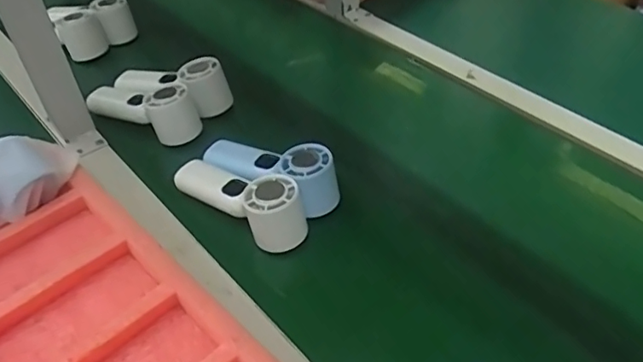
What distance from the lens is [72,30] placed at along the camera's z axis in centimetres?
75.9

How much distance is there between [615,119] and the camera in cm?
176.3

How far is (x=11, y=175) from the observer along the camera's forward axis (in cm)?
49.7

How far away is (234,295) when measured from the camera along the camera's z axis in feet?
1.613

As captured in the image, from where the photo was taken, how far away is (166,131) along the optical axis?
63.3 cm

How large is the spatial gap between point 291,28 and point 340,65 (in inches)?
4.47

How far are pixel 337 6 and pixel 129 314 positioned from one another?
1.874 feet

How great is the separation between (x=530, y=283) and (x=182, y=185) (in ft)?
1.327

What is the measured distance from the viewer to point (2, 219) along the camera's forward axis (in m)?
0.501

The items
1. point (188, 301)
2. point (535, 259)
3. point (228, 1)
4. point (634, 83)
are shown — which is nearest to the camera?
point (188, 301)

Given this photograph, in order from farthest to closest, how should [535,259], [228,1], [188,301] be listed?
1. [228,1]
2. [535,259]
3. [188,301]

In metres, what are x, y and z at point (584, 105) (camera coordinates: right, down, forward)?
(0.942, -0.270, 1.924)

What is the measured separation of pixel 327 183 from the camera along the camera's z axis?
530 mm

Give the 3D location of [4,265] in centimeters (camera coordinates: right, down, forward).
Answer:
(-28.8, 7.6, 48.8)

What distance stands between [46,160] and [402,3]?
676 mm

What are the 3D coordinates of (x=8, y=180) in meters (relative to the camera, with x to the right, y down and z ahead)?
(-0.288, 0.000, 0.495)

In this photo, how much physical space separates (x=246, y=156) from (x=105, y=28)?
38.0 centimetres

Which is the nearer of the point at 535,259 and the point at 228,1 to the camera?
the point at 535,259

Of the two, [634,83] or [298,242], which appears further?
[634,83]

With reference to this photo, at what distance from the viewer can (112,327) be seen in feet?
1.386

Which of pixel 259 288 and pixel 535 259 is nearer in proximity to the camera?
pixel 259 288

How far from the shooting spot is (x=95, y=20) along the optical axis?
0.761 metres

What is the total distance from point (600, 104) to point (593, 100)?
3.4 cm
